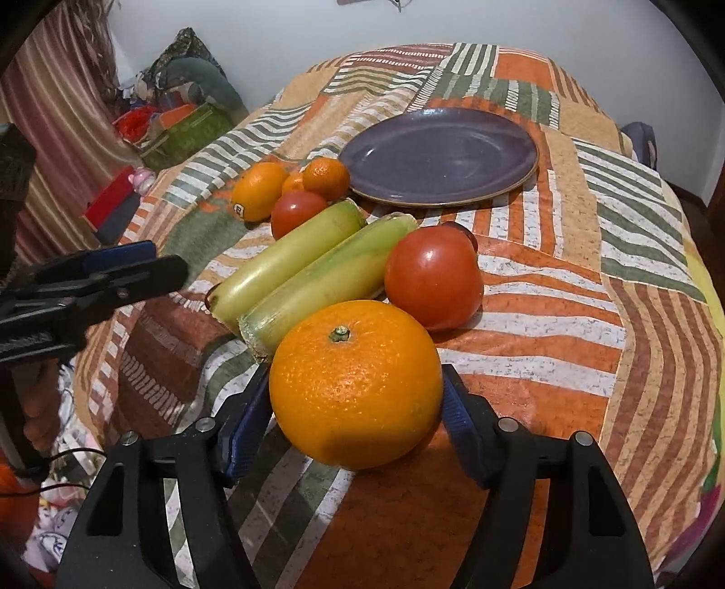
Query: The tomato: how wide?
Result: ~45 mm
